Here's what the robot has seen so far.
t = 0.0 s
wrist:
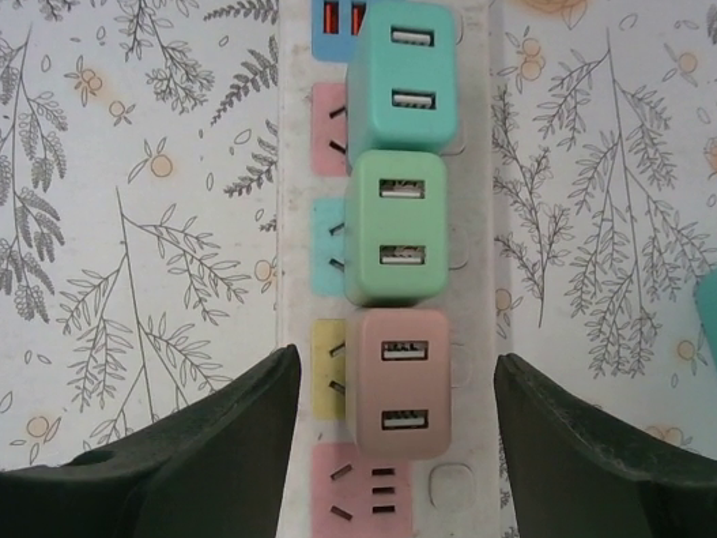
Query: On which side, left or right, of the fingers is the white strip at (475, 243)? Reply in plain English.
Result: Right!
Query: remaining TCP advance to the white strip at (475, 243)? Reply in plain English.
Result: Roughly 2.3 inches ahead of the tips.
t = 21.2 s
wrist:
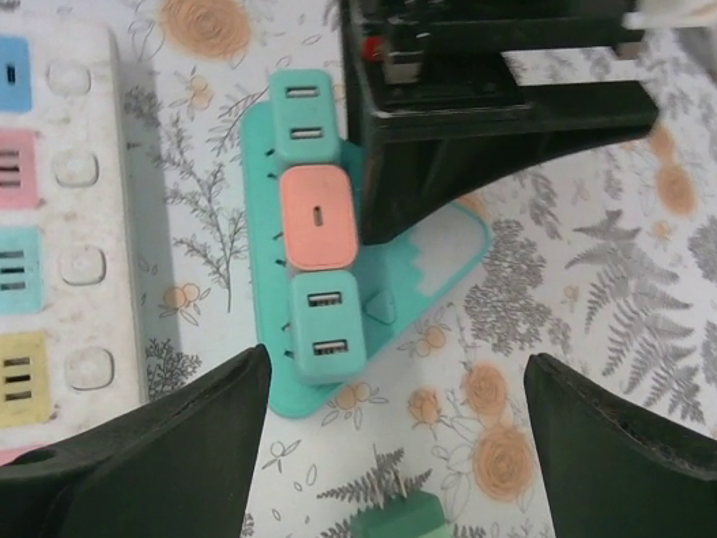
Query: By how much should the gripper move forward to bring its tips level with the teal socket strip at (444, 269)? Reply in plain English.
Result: 3.7 inches or so.
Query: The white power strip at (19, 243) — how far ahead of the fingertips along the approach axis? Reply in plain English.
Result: About 2.6 inches.
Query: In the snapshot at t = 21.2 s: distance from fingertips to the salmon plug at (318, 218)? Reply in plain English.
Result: Close to 3.1 inches.
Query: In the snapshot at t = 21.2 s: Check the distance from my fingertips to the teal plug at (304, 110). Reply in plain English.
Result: It's 4.5 inches.
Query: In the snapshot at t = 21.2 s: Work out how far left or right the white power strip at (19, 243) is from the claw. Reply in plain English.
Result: Maybe 5.8 inches left.
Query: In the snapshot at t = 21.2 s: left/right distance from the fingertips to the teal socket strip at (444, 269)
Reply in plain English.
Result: 0.8 inches right, approximately.
